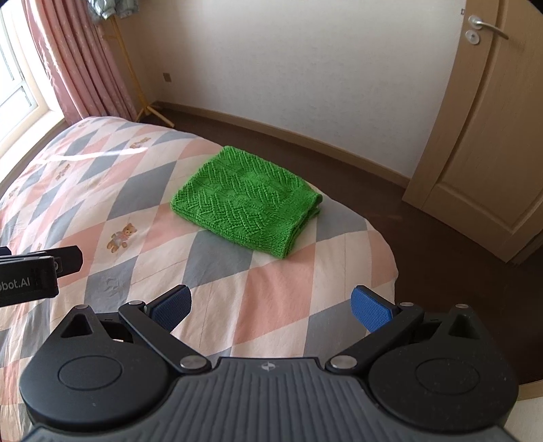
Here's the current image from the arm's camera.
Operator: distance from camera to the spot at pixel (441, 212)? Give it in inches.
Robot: 43.9
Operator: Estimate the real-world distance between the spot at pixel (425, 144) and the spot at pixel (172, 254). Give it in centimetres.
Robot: 121.0
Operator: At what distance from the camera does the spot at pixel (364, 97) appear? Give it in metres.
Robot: 1.048
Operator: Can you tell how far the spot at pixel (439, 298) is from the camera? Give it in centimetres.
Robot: 92.5
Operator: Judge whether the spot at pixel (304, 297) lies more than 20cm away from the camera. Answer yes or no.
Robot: Yes
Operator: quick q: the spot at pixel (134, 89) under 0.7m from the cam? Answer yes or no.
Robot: No
